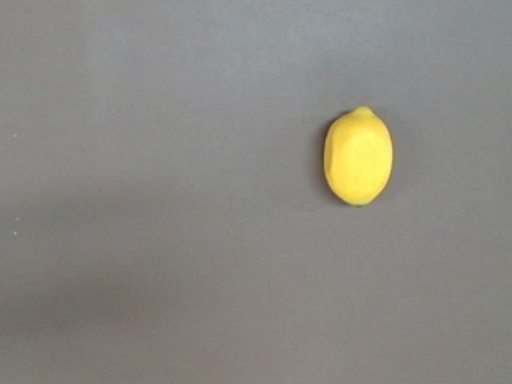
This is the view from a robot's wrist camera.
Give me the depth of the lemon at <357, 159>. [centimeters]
56.6 centimeters
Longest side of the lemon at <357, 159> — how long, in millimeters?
88 millimeters
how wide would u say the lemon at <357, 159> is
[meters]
0.059 meters
